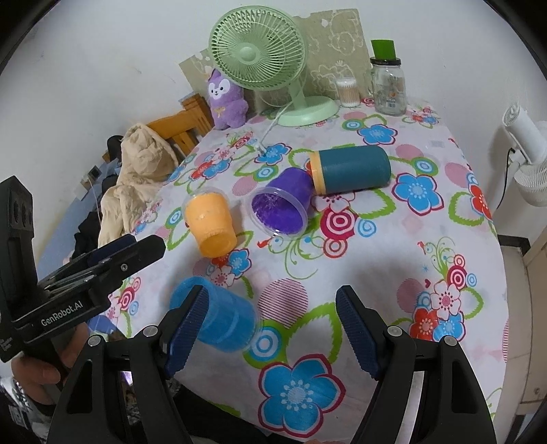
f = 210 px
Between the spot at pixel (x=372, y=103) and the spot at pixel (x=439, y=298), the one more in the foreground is the spot at pixel (x=439, y=298).
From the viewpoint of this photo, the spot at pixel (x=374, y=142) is 33 centimeters away.
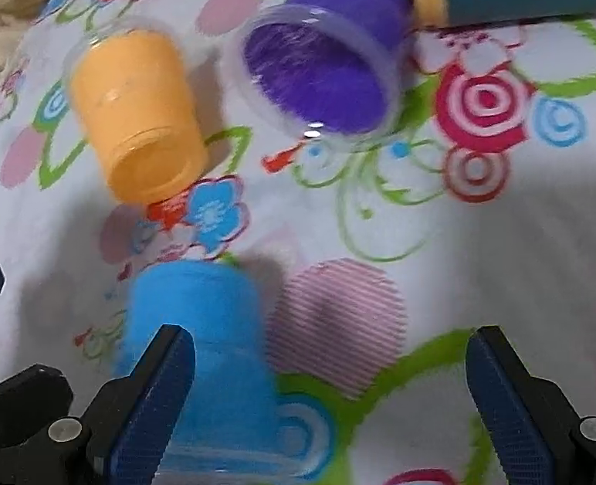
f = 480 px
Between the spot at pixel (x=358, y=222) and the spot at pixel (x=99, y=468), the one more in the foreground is the spot at pixel (x=99, y=468).
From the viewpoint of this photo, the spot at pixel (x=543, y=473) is 7 centimeters away.
